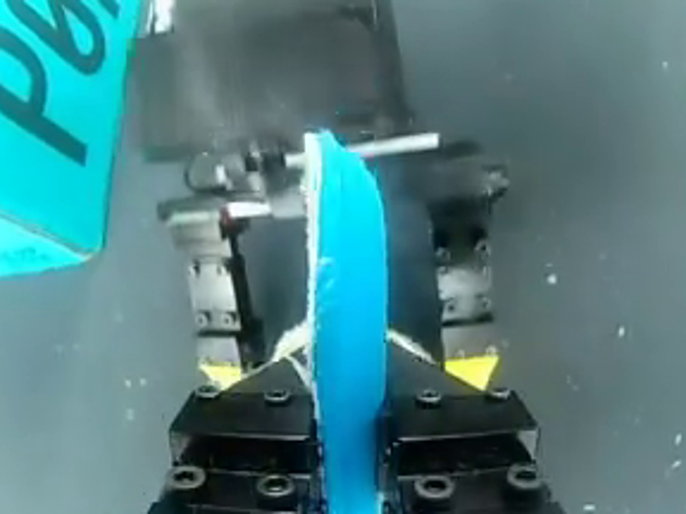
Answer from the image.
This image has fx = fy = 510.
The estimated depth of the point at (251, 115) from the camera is 0.126 meters.
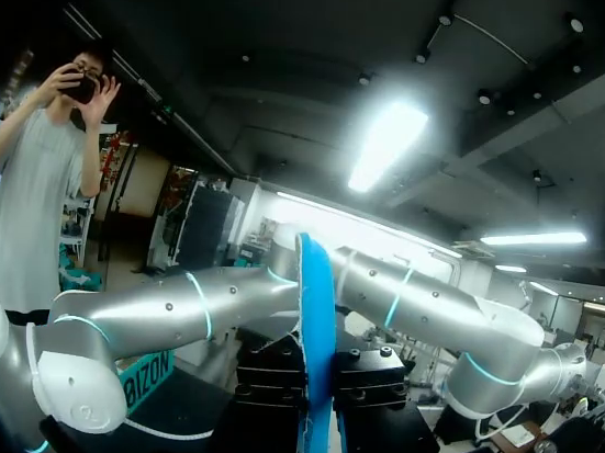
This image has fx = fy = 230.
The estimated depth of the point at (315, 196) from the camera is 4.834 meters.
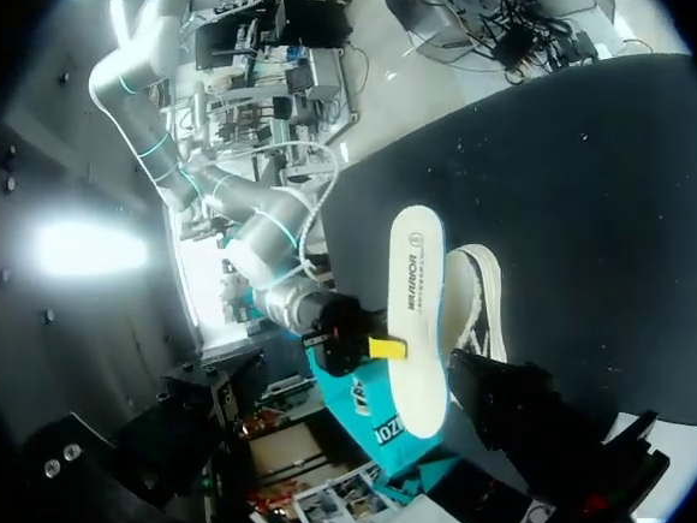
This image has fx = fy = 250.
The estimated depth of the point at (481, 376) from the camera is 0.072 meters.
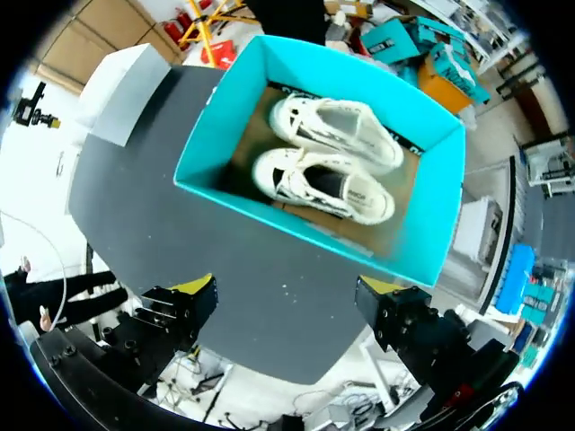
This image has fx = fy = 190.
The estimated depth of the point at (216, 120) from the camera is 0.253 meters.
